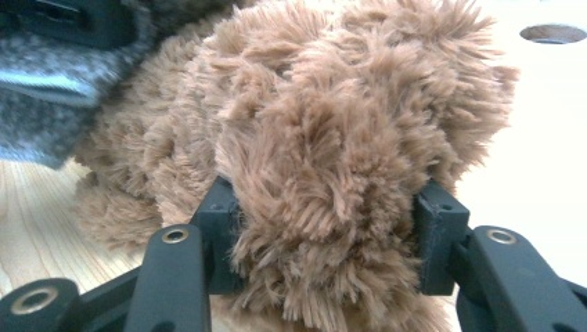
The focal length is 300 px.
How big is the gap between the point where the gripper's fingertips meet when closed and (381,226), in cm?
4.0

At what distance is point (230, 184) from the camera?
83 millimetres

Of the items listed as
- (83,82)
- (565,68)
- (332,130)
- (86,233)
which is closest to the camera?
(332,130)

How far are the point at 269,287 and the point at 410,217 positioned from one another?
4.1 centimetres

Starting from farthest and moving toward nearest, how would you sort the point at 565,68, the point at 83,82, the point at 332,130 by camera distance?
the point at 565,68
the point at 83,82
the point at 332,130

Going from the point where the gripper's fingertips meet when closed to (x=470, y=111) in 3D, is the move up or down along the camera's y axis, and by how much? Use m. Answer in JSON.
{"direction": "up", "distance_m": 0.020}

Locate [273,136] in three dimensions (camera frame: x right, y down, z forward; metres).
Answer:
(-0.005, -0.007, 0.074)

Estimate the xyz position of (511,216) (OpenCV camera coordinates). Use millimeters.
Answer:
(110, 26, 150)

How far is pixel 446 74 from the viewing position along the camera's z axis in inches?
2.86

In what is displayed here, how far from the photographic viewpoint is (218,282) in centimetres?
7.9

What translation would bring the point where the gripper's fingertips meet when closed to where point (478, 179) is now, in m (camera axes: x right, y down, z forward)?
(0.097, 0.001, 0.059)

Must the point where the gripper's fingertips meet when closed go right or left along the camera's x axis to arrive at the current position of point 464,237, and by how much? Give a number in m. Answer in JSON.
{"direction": "right", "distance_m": 0.033}

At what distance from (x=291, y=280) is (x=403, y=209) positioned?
0.034m

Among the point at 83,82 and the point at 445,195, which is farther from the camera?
the point at 83,82

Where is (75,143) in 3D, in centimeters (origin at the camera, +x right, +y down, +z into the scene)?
(-11.6, -1.2, 16.0)

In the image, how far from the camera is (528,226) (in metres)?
0.145

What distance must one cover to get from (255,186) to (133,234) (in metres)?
0.131

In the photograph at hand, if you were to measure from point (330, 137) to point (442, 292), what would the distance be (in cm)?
5.0

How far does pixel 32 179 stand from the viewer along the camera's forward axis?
0.254m

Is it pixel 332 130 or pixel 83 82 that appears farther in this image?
pixel 83 82

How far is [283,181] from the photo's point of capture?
7.4 centimetres

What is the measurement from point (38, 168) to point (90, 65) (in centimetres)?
19.0

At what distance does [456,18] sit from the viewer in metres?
0.073

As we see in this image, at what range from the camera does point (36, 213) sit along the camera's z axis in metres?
0.219

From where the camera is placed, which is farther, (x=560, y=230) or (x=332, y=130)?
(x=560, y=230)

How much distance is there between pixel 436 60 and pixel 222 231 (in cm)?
6.7

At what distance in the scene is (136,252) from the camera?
17.5cm
